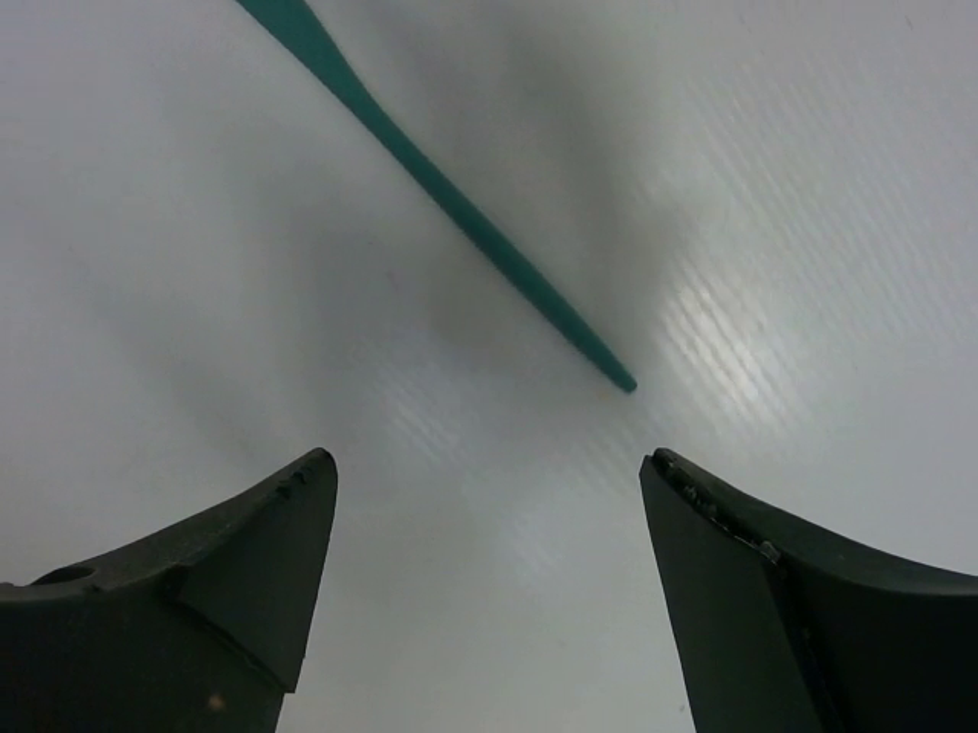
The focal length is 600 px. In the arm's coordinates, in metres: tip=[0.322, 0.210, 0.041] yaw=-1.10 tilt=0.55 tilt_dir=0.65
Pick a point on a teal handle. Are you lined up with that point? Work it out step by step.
Teal handle: pixel (291, 22)
Where the gripper would land: (508, 391)
Error right in the picture ~ -0.062 m
Error up in the picture ~ 0.112 m
Picture right, in the arm's axes = (cos(yaw), sin(yaw)) = (cos(-1.10), sin(-1.10)) = (0.454, -0.891)
Picture up, in the arm's axes = (-sin(yaw), cos(yaw)) = (0.891, 0.454)
Move = error right * picture right + error up * picture up = -0.062 * (0.454, -0.891) + 0.112 * (0.891, 0.454) = (0.072, 0.106) m
Goal = tip + move = (0.322, 0.210) + (0.072, 0.106) = (0.394, 0.316) m
Distance to move = sqrt(0.072**2 + 0.106**2) = 0.128 m
Lined up (within 0.02 m)? 0.128 >= 0.02, so no
